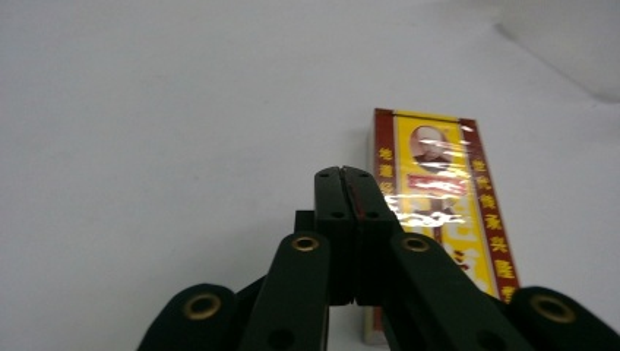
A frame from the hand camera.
Please report the distance between the lens and the surface at (x=152, y=136).
Approx. 24.6 centimeters

the surface at (x=37, y=211) or the surface at (x=519, y=300) nearer to camera
The surface at (x=519, y=300)

The surface at (x=79, y=60) is how far from the camera?
Approx. 27.3 centimeters

